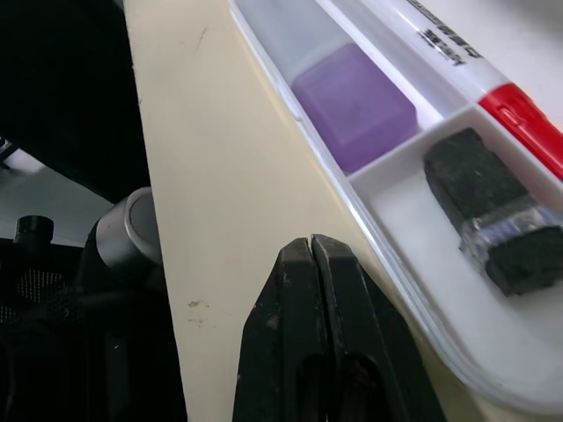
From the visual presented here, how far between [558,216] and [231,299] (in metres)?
0.090

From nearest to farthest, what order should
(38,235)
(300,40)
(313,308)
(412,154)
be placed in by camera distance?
(313,308) → (412,154) → (300,40) → (38,235)

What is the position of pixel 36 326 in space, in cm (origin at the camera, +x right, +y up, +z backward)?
(-14.2, -6.7, -20.3)

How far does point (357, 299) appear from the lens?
2.66 inches

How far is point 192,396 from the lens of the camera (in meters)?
0.107

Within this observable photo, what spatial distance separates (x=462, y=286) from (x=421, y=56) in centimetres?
6.9

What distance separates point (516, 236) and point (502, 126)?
0.103 ft

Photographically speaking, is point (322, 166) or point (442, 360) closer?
point (442, 360)

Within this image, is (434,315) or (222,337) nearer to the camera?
(434,315)

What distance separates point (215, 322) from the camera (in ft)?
0.370

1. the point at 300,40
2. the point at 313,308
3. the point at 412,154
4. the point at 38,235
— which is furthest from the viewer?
the point at 38,235

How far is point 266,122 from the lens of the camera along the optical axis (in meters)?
0.136

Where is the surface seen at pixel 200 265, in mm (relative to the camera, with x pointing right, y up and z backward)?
(-27, -19, -124)

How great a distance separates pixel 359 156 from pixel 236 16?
0.100m

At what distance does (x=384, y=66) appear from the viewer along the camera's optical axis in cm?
11.9

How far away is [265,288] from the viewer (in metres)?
0.074

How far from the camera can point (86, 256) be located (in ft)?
0.967

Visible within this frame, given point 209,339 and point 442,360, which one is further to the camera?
point 209,339

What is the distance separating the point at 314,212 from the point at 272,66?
0.189ft

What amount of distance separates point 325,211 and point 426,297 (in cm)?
3.9

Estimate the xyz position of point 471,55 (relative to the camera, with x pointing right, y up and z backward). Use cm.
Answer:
(5.5, 4.4, -9.7)

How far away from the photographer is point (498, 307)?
0.084 meters

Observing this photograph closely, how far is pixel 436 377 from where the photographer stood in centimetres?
8.1
